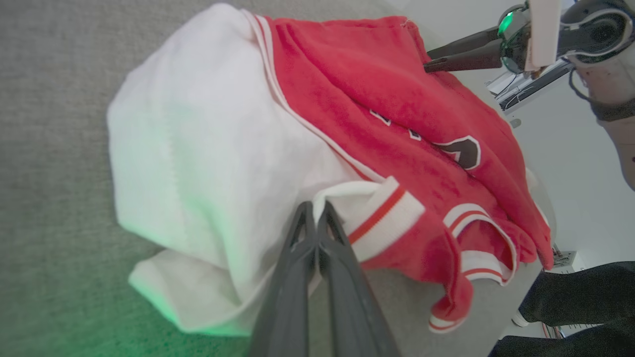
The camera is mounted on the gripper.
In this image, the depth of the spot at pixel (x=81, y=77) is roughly 9 centimetres.
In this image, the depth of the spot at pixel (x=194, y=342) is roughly 8 centimetres.
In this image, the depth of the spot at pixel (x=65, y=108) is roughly 9 centimetres.
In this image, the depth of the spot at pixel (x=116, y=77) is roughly 10 centimetres.
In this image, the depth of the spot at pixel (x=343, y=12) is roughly 24 centimetres.
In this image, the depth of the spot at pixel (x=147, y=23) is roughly 12 centimetres.
